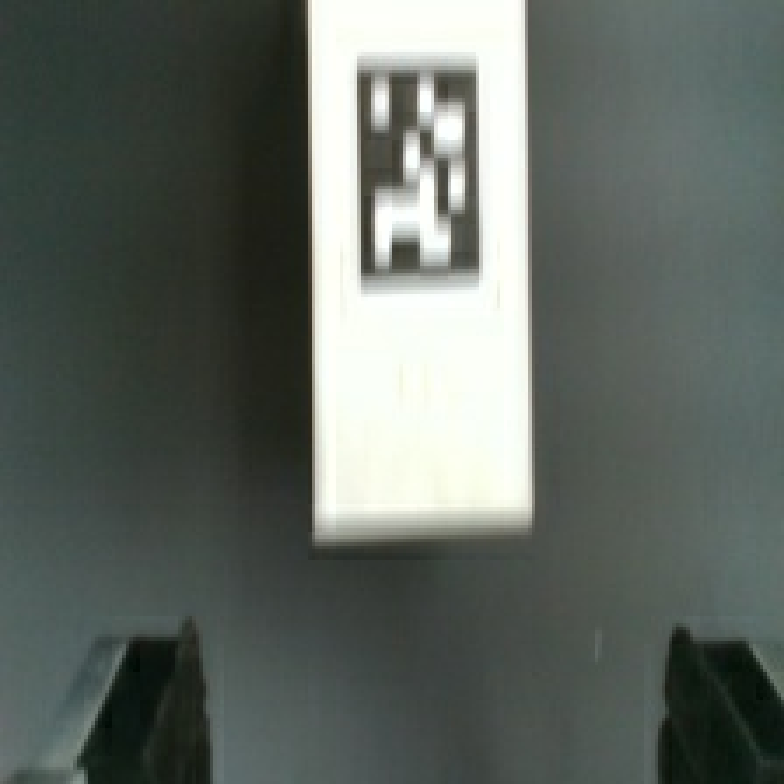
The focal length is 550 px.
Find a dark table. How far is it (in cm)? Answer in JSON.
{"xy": [124, 316], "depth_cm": 11.9}
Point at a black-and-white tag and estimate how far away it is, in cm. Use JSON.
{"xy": [421, 169], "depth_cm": 8.9}
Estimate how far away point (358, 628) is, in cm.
12.1
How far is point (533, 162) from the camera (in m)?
0.13
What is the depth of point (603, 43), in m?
0.13
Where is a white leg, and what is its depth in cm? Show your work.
Position in the image: (421, 309)
Edges: (314, 273), (531, 271)
Apparent size = √((531 - 314)² + (273 - 271)²) = 217 px
Physical size ≈ 3.5 cm
Distance from the camera = focal length × physical size / apparent size = 550 × 3.5 / 217 = 8.9 cm
